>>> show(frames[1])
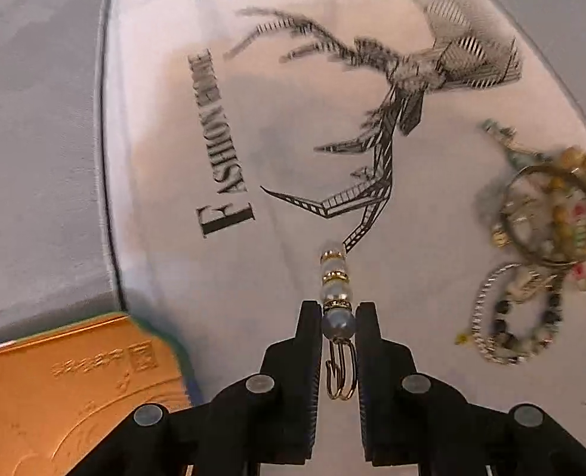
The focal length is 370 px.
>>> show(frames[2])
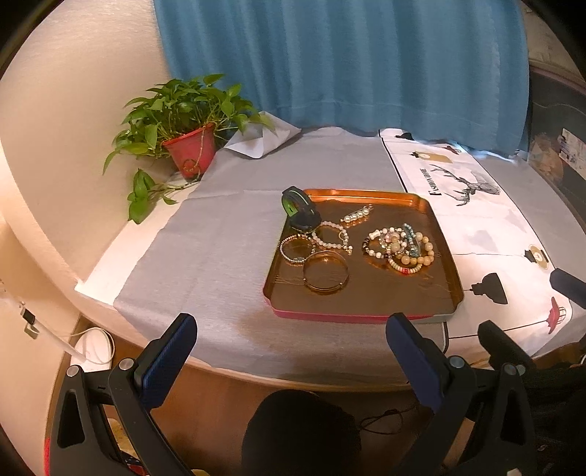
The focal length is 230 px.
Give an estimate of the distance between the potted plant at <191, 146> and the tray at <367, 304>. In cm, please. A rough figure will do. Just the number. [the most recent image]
54
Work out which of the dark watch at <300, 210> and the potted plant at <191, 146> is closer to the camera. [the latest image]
dark watch
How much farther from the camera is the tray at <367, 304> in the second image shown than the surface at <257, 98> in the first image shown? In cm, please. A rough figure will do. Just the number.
5
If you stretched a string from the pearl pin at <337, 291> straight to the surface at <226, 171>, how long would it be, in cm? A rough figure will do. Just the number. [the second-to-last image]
9
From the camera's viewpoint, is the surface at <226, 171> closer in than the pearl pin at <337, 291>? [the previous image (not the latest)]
Nope.
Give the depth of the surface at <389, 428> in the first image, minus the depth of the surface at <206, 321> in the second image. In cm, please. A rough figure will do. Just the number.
-20
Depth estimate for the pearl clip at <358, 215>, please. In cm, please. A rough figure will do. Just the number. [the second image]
37
